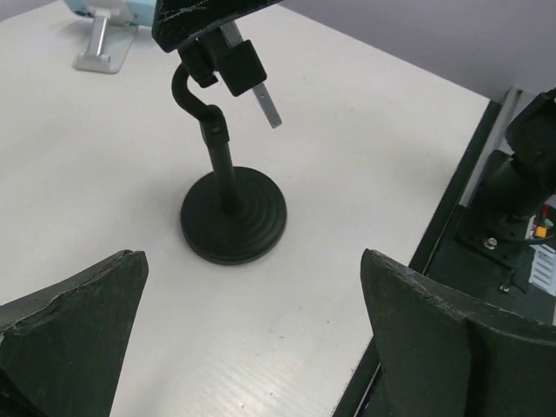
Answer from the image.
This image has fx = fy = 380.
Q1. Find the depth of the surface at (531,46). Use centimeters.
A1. 61.2

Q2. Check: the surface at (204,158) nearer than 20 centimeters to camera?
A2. No

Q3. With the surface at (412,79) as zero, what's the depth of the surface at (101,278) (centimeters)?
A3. -53.4

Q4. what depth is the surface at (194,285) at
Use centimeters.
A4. 36.0

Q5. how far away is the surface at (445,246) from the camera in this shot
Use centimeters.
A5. 44.1

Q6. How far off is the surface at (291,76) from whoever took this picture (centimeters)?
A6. 59.5

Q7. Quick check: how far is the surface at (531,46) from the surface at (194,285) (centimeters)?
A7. 63.2

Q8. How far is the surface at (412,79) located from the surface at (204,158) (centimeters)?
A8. 39.2

